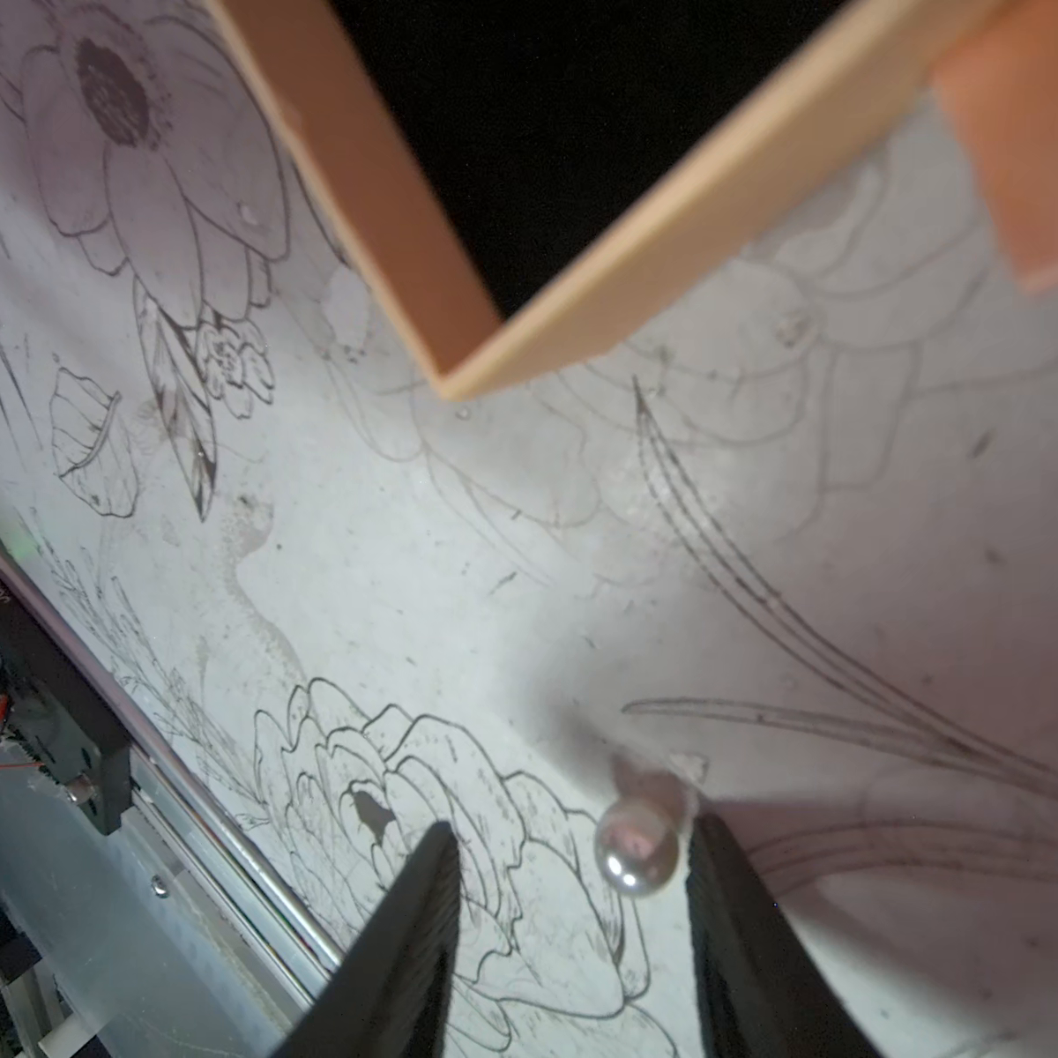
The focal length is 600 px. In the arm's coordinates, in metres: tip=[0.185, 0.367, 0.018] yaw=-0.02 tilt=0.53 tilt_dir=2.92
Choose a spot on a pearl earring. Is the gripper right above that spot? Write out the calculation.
Pearl earring: at (639, 848)
Spot straight below the gripper: (599, 823)
Gap right in the image ≈ 0.008 m
Gap up in the image ≈ 0.000 m
Image right, in the arm's axes = (cos(yaw), sin(yaw)) = (cos(-0.02), sin(-0.02)) = (1.000, -0.020)
Image up, in the arm's axes = (-sin(yaw), cos(yaw)) = (0.020, 1.000)
Move = gap right × image right + gap up × image up = 0.008 × (1.000, -0.020) + 0.000 × (0.020, 1.000) = (0.008, 0.000) m
New position = tip + move = (0.185, 0.367) + (0.008, 0.000) = (0.193, 0.367) m
Distance to move = √(0.008² + 0.000²) = 0.008 m
Lined up (within 0.02 m)? 0.008 < 0.02, so yes
